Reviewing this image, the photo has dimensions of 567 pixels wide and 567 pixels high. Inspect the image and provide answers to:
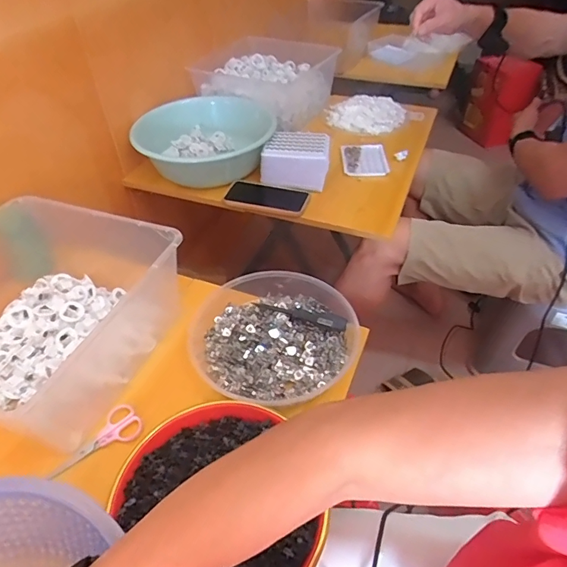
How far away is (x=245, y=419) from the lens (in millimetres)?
521

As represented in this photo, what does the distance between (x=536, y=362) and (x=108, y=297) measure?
0.966m

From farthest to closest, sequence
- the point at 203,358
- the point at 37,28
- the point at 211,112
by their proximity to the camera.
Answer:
the point at 211,112 > the point at 37,28 > the point at 203,358

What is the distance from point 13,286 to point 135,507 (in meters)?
0.439

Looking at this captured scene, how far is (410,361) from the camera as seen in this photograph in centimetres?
117.2

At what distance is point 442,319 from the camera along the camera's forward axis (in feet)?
4.330

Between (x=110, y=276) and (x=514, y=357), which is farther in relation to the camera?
(x=514, y=357)

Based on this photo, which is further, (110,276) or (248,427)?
(110,276)

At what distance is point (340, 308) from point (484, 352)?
0.665m

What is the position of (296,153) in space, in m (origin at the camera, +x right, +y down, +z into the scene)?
(0.025, -0.256, 0.851)

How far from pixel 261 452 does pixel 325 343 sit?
354 millimetres

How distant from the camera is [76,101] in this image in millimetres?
810

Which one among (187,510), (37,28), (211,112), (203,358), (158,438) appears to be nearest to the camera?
(187,510)

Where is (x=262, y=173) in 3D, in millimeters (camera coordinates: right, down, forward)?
(-43, -226, 889)

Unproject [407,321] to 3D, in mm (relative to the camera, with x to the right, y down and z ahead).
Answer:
(365, 113, 1283)

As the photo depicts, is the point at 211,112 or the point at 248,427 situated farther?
the point at 211,112

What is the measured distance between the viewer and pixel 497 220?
1034mm

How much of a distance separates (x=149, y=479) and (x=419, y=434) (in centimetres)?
34.9

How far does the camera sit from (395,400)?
0.243m

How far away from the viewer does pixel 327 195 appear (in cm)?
88.2

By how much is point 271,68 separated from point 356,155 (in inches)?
13.16

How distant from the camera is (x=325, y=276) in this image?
1.491 metres

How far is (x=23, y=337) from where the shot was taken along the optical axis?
0.605 m
